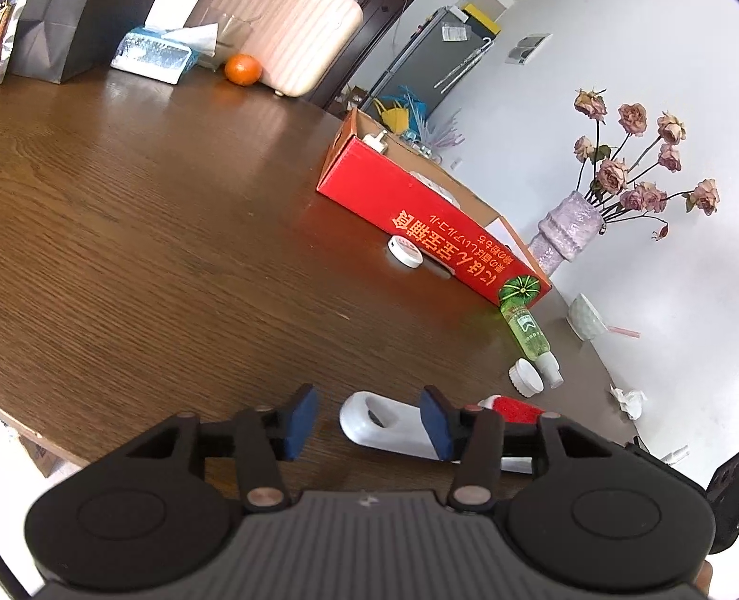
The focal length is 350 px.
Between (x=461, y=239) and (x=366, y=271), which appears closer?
(x=366, y=271)

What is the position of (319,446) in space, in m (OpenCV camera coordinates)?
(-0.023, 0.068, 0.154)

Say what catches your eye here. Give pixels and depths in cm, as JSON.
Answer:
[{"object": "crumpled tissue", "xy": [628, 400], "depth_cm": 57.6}, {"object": "blue tissue pack", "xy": [153, 53], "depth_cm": 29.0}, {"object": "dark wooden table", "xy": [136, 218], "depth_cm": 17.3}]

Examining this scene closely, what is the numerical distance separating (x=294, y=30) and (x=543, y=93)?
1.602m

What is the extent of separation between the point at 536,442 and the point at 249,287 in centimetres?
16.9

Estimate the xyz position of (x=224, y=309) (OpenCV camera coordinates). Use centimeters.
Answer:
(-7.6, 0.5, 17.5)

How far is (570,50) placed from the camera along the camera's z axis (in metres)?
1.380

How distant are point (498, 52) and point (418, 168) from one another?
8.689 feet

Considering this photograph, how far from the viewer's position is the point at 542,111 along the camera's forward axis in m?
1.453

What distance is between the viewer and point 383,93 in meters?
2.736

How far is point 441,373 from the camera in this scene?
10.23 inches

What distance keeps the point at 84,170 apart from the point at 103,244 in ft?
0.252

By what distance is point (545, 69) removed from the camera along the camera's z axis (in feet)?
5.070

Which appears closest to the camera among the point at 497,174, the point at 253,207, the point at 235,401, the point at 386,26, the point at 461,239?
the point at 235,401

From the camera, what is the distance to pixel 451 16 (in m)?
2.263

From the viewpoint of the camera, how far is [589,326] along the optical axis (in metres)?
0.685

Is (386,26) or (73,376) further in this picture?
(386,26)

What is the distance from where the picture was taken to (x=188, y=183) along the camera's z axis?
22.7 cm
